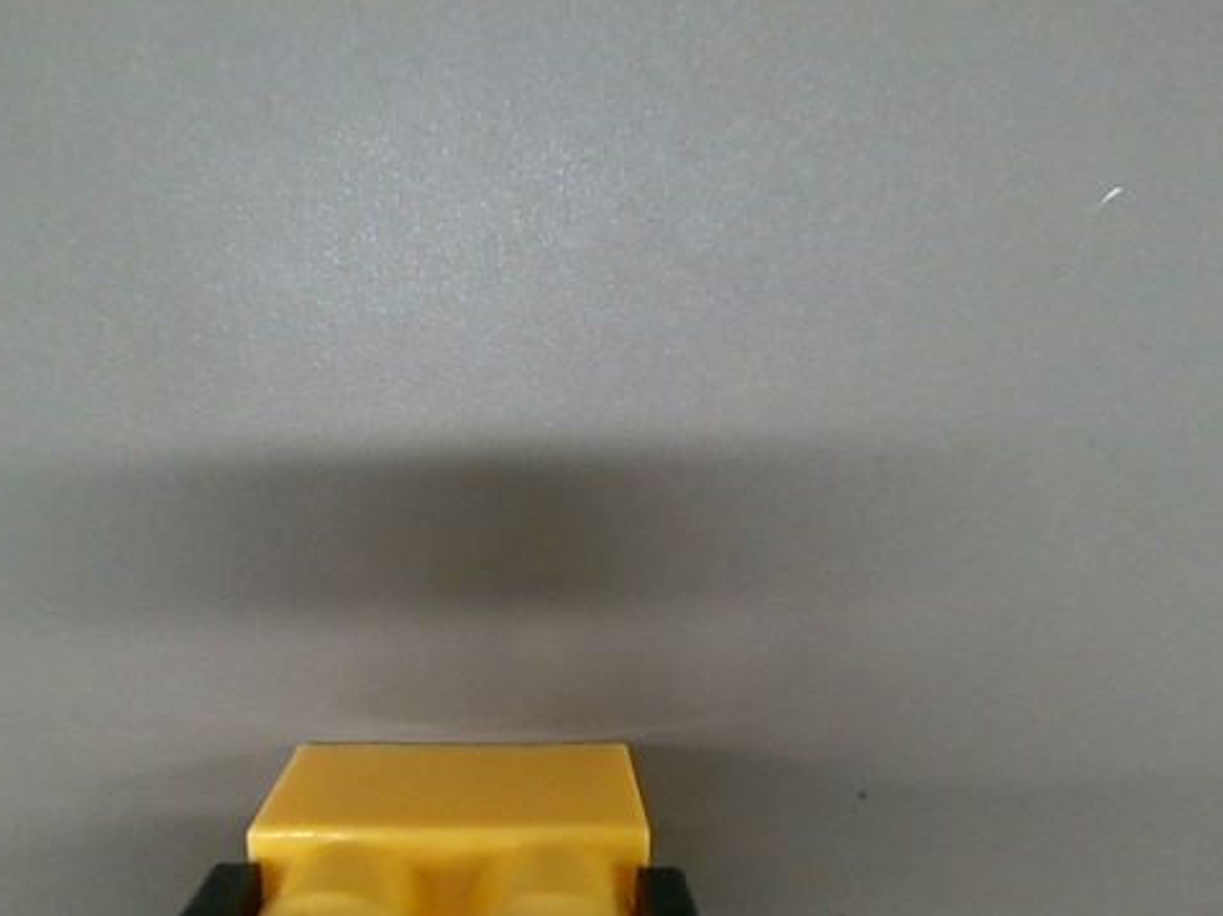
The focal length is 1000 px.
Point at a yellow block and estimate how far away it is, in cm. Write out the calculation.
Location: (436, 873)
Edge pixels: (264, 905), (630, 905)
Size in the image = 630 - 264 = 366 px
True size: about 5.3 cm
Depth = focal length * true size / size in the image = 1000 * 5.3 / 366 = 14.5 cm
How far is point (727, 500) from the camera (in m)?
0.18
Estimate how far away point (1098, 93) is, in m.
0.17
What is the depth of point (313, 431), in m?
0.18
